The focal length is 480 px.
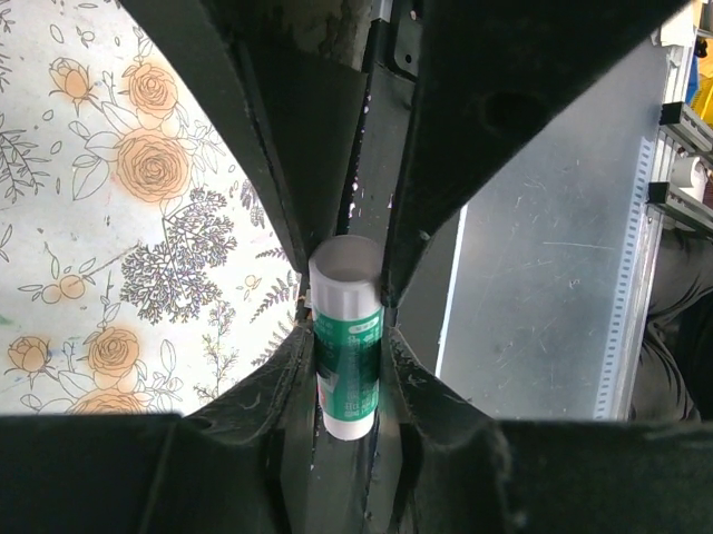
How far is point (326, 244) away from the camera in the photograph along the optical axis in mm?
122

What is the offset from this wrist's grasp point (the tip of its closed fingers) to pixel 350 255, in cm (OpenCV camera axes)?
(0.1, -2.3, -3.0)

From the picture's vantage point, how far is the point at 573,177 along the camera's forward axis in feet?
1.770

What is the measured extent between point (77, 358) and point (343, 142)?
0.219m

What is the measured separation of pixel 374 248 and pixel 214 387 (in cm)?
22.4

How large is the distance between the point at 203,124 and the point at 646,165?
0.620 metres

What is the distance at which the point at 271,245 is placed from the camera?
319mm

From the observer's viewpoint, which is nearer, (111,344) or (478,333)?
(111,344)

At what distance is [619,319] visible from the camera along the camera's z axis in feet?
2.177

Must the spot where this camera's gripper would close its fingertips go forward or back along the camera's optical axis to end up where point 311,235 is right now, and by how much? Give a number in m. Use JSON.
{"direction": "back", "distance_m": 0.036}

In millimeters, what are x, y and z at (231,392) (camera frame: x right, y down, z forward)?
(-23, 23, 88)

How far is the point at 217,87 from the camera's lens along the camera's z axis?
0.073 m

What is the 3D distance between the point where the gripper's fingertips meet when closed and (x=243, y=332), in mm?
180

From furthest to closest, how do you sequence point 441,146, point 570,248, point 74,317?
point 570,248 → point 74,317 → point 441,146

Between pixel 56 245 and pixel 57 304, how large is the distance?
31 millimetres

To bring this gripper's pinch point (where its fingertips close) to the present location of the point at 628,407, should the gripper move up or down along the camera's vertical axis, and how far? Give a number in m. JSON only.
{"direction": "down", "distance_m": 0.194}

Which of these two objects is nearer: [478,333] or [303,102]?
[303,102]

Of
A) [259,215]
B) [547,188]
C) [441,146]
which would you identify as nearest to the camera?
[441,146]

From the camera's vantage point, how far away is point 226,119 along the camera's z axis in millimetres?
79

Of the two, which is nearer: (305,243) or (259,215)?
(305,243)

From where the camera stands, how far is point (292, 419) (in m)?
0.076

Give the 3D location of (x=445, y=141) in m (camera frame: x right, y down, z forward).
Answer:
(0.012, -0.017, 0.066)

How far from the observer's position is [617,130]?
1.949ft

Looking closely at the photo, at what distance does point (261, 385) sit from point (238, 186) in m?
0.228

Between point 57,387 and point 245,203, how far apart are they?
0.147m

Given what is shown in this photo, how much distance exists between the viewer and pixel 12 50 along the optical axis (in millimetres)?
223

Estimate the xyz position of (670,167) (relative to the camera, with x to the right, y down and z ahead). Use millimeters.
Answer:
(465, -148, 708)
